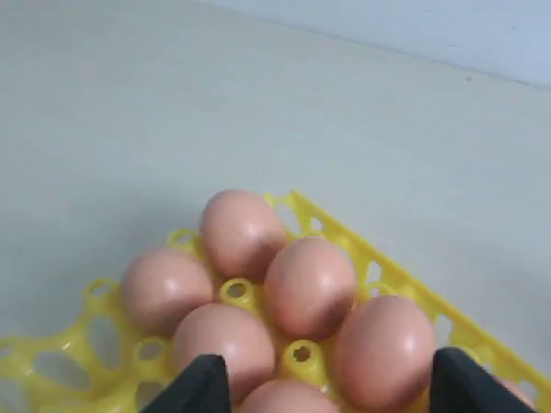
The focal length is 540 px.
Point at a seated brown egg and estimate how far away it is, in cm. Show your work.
Pixel: (383, 349)
Opposite edges: (370, 411), (395, 296)
Size in the image = √((395 − 370)² + (411 − 296)²) = 118 px
Physical size ≈ 4.7 cm
Depth = focal length × physical size / size in the image = 540 × 4.7 / 118 = 21.5 cm
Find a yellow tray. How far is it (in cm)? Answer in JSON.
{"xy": [38, 381], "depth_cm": 24.4}
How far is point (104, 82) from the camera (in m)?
0.474
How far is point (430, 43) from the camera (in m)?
0.457
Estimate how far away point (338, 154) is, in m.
0.393
